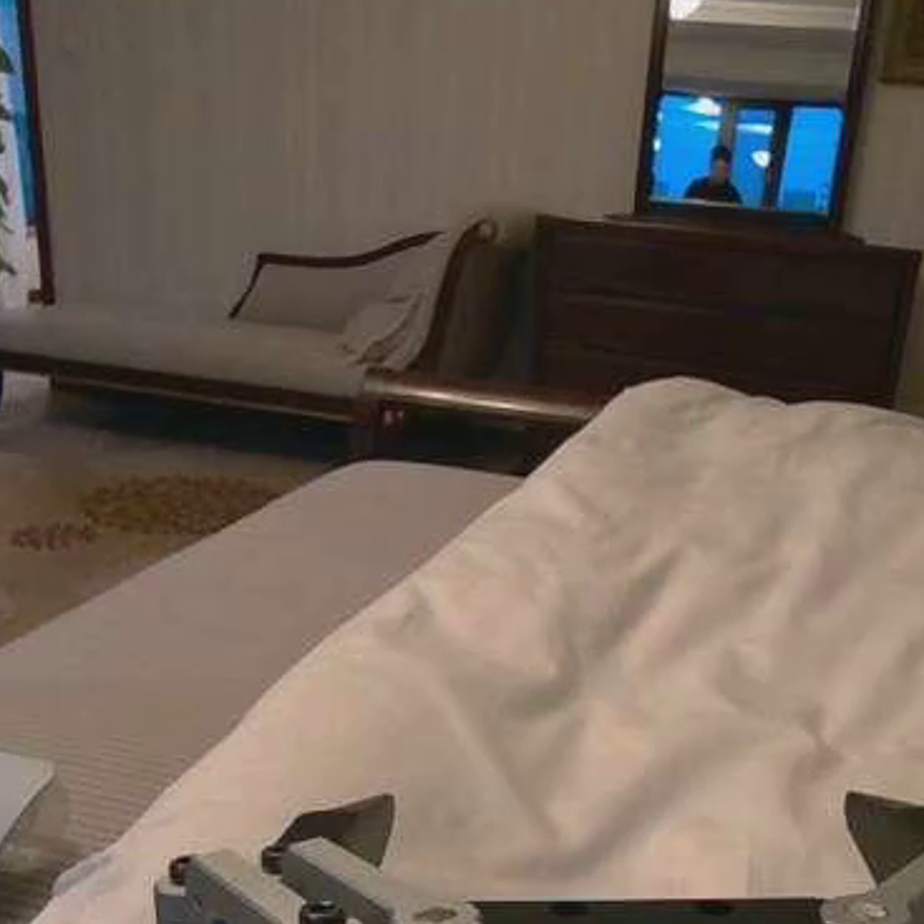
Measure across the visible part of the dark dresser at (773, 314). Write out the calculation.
Real size ≈ 110.4 cm
Edge pixels: (536, 305), (906, 320)
Apparent size = √((906 − 536)² + (320 − 305)²) = 370 px
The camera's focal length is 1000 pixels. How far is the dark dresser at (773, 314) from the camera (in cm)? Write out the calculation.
Depth = focal length × real size / apparent size = 1000 × 110.4 / 370 = 298.4 cm
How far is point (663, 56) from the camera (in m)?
3.185
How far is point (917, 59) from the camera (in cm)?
307.6
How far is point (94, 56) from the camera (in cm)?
350.2
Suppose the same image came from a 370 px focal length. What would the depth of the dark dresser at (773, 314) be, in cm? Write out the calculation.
Depth = focal length × real size / apparent size = 370 × 110.4 / 370 = 110.4 cm
